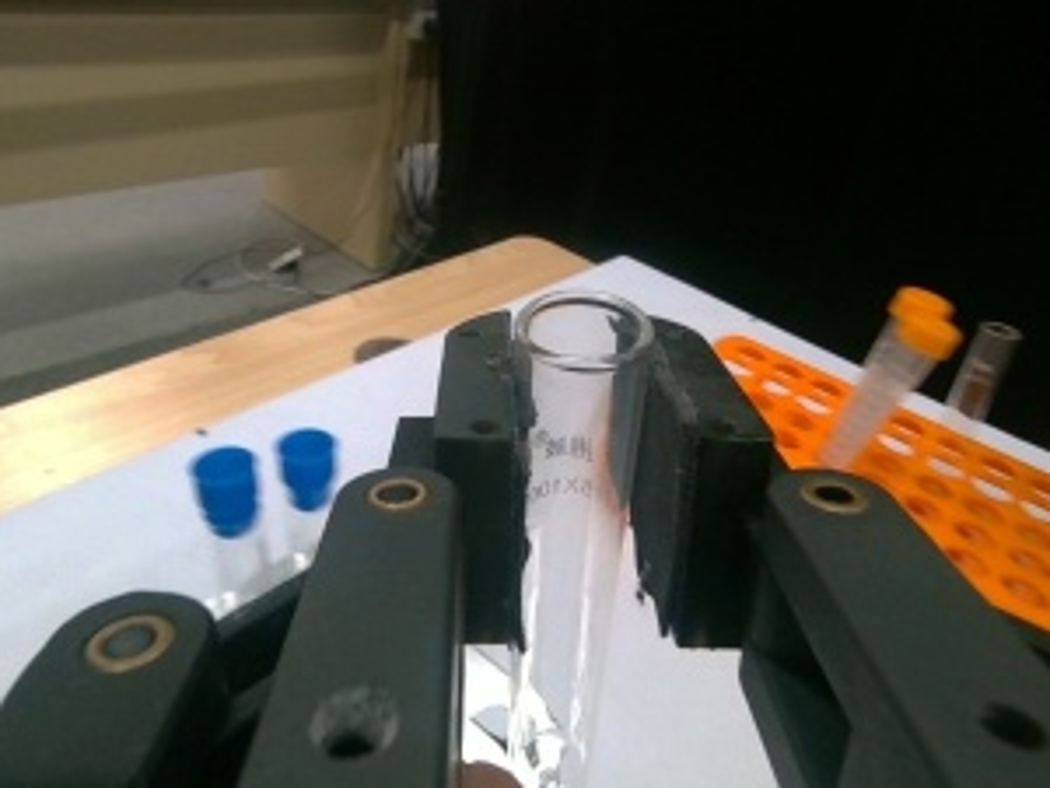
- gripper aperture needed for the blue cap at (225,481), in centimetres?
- Probably around 1.3 centimetres.
